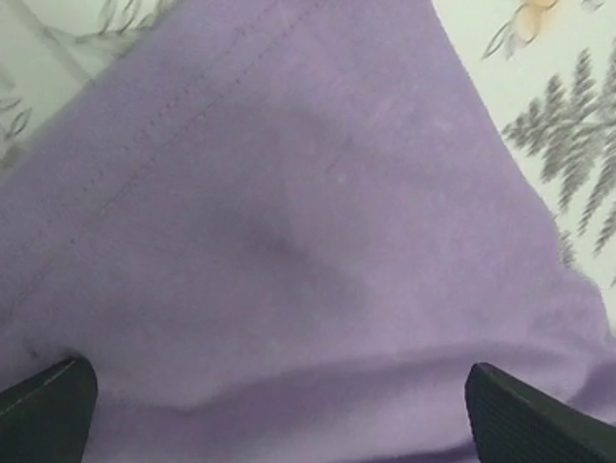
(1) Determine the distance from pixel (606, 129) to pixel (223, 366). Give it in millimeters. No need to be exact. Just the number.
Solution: 136
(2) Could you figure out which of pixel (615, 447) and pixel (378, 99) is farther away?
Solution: pixel (378, 99)
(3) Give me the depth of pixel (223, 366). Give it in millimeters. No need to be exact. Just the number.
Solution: 161
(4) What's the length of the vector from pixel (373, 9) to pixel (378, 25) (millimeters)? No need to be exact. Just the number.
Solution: 4
